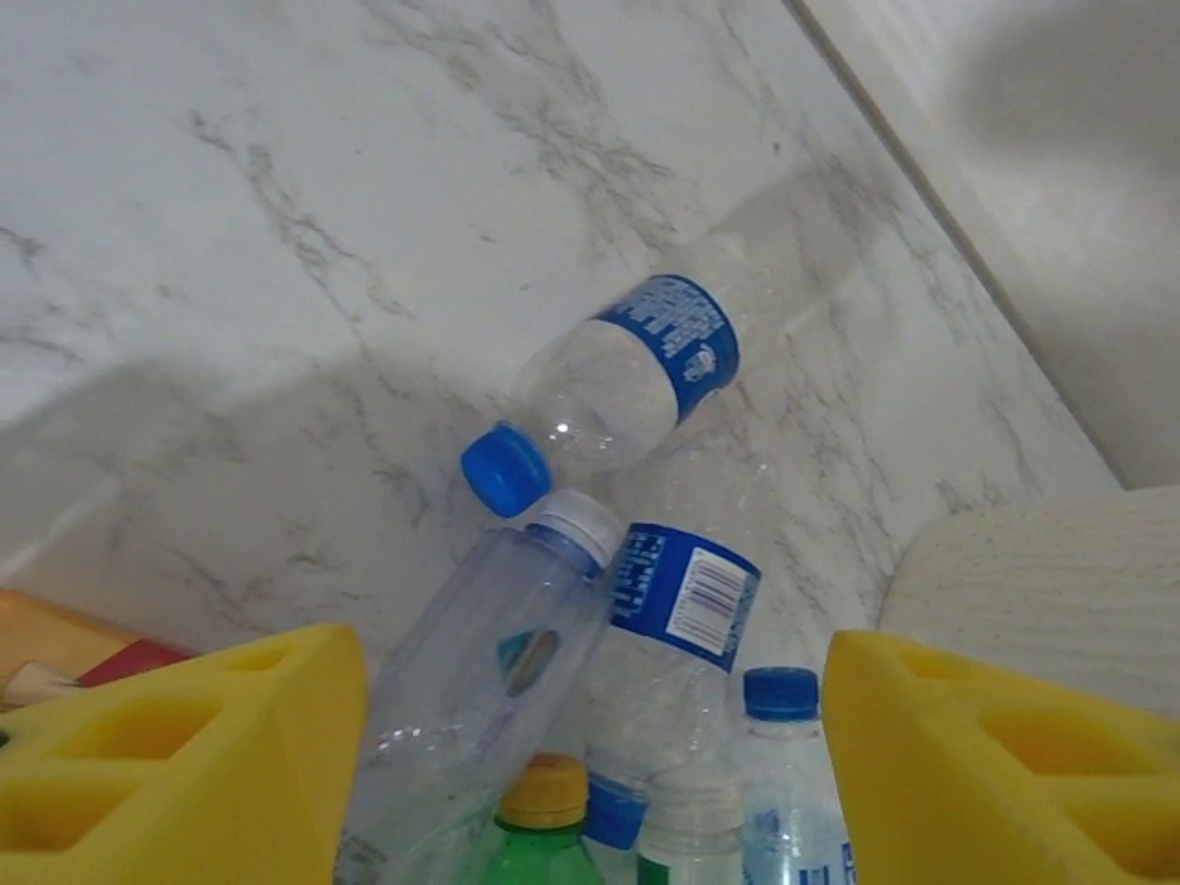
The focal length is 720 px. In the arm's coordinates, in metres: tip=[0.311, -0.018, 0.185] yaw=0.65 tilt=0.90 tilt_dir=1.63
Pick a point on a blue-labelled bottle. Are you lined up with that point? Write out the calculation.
Blue-labelled bottle: at (637, 360)
Where the gripper would land if lowered vertically: (290, 609)
Offset right in the image ≈ 0.101 m
Offset up in the image ≈ 0.090 m
Image right, in the arm's axes = (cos(yaw), sin(yaw)) = (cos(0.65), sin(0.65)) = (0.796, 0.605)
Image up, in the arm's axes = (-sin(yaw), cos(yaw)) = (-0.605, 0.796)
Move = offset right × image right + offset up × image up = 0.101 × (0.796, 0.605) + 0.090 × (-0.605, 0.796) = (0.026, 0.133) m
Goal = tip + move = (0.311, -0.018) + (0.026, 0.133) = (0.337, 0.115) m
Length of the move = √(0.026² + 0.133²) = 0.136 m
Lined up (within 0.02 m)? 0.136 ≥ 0.02, so no
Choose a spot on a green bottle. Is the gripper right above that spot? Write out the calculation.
Green bottle: at (544, 821)
Where the gripper would land if lowered vertically: (290, 609)
Offset right in the image ≈ 0.075 m
Offset up in the image ≈ -0.067 m
Image right, in the arm's axes = (cos(yaw), sin(yaw)) = (cos(0.65), sin(0.65)) = (0.796, 0.605)
Image up, in the arm's axes = (-sin(yaw), cos(yaw)) = (-0.605, 0.796)
Move = offset right × image right + offset up × image up = 0.075 × (0.796, 0.605) + (-0.067) × (-0.605, 0.796) = (0.100, -0.008) m
Goal = tip + move = (0.311, -0.018) + (0.100, -0.008) = (0.411, -0.026) m
Length of the move = √(0.100² + (-0.008)²) = 0.100 m
Lined up (within 0.02 m)? 0.100 ≥ 0.02, so no
